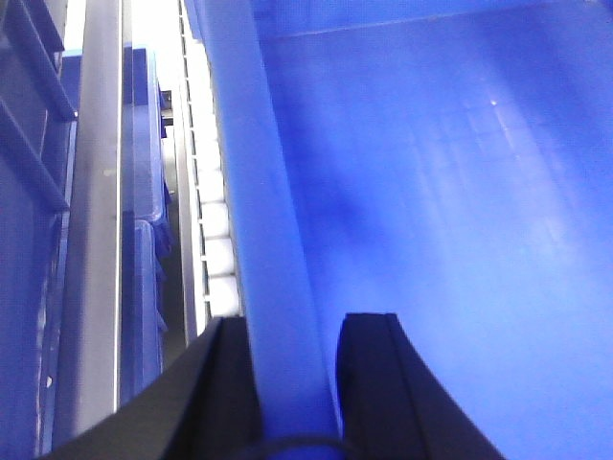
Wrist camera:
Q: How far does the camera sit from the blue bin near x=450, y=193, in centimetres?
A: 30.1 cm or so.
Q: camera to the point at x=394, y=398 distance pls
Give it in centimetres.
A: I'd estimate 8.0 cm.
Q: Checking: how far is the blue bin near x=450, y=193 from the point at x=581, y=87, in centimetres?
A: ~13.7 cm
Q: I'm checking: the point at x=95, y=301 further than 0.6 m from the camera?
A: no
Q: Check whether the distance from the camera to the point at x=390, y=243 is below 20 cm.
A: no
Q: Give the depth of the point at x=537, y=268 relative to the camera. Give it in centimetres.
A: Depth: 28.5 cm.
